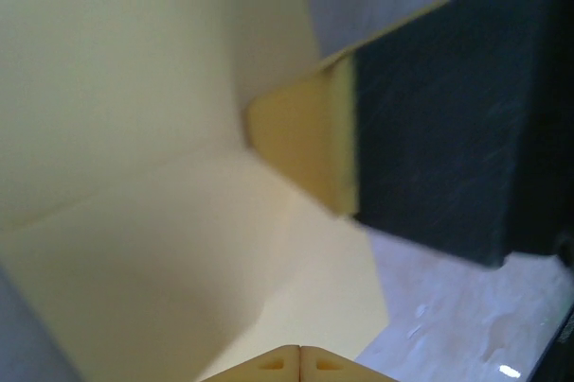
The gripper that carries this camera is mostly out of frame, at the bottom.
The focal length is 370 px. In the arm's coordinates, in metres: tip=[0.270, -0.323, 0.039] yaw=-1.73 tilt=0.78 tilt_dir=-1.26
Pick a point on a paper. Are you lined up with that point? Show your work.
Paper: at (141, 236)
Where the gripper would land if it went straight down: (245, 335)
Error right in the image ~ -0.029 m
Error up in the image ~ 0.033 m
Image right, in the arm's axes = (cos(yaw), sin(yaw)) = (cos(-1.73), sin(-1.73)) = (-0.159, -0.987)
Image up, in the arm's axes = (-sin(yaw), cos(yaw)) = (0.987, -0.159)
Move = error right * image right + error up * image up = -0.029 * (-0.159, -0.987) + 0.033 * (0.987, -0.159) = (0.037, 0.023) m
Goal = tip + move = (0.270, -0.323) + (0.037, 0.023) = (0.307, -0.300) m
Distance to move = sqrt(0.037**2 + 0.023**2) = 0.044 m
Lined up (within 0.02 m)? 0.044 >= 0.02, so no
